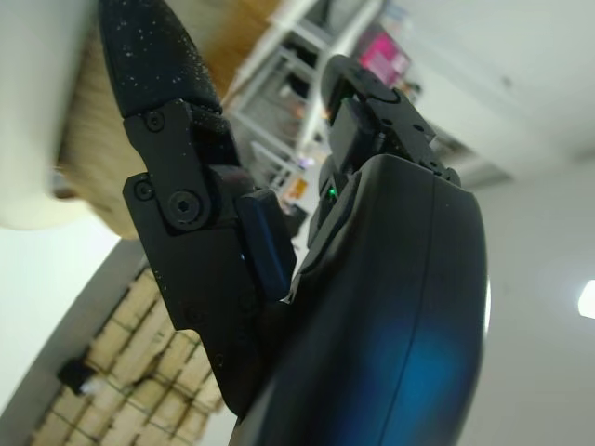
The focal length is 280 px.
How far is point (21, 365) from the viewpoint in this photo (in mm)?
489

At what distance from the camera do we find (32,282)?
395 mm

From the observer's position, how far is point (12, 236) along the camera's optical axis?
1.035 feet

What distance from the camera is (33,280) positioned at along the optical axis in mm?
397

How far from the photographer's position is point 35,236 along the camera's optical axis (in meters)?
0.349

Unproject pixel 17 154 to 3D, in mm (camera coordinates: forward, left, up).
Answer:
(93, 92, 22)

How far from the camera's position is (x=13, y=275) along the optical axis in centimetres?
35.0

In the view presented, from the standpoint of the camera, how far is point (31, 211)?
10.9cm

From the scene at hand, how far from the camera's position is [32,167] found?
0.098m

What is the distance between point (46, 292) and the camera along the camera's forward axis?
44.2cm
